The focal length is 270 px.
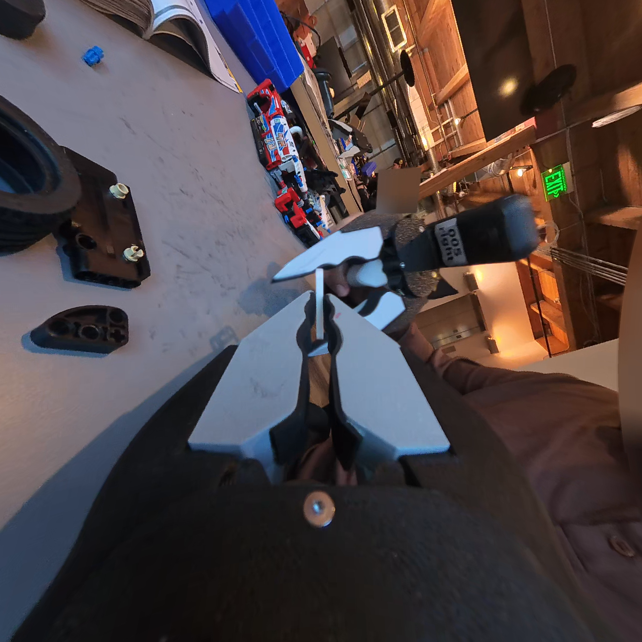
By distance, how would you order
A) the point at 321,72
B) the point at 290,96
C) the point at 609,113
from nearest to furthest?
the point at 290,96 < the point at 321,72 < the point at 609,113

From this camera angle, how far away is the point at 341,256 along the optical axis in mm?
205

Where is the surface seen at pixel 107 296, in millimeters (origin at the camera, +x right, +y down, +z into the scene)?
(-85, -10, 107)

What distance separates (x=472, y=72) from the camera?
10.316 feet

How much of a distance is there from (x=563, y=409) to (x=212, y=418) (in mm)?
371

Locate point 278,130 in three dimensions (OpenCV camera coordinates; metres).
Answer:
(-0.063, -0.278, 0.394)

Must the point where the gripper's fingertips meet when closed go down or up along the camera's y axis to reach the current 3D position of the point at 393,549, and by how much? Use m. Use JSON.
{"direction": "down", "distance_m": 0.053}

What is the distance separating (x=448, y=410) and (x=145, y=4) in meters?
0.315

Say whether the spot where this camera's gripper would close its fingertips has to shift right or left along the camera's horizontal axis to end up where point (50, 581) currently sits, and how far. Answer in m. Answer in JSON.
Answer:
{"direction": "left", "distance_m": 0.066}

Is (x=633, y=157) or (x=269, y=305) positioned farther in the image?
(x=633, y=157)

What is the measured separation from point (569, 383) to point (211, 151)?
47.5 cm

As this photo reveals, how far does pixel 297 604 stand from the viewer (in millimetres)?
40

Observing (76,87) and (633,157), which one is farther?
(633,157)

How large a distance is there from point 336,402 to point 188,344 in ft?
0.304

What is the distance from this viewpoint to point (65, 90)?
128mm

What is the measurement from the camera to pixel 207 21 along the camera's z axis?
419 millimetres

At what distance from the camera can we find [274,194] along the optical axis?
373 mm

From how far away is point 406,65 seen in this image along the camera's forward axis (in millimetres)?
3472

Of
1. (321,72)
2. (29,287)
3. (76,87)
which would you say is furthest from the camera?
(321,72)

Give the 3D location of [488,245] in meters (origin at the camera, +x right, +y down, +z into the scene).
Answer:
(0.123, -0.055, 0.198)

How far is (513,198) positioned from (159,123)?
9.63 inches

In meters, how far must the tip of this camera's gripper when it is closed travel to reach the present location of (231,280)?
0.076

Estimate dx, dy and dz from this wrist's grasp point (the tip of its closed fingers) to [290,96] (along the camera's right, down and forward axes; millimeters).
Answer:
(-82, -592, 575)

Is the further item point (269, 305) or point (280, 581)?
point (269, 305)

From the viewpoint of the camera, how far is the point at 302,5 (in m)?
3.004

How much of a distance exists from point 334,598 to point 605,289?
5408 mm

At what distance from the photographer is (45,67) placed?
4.87 inches
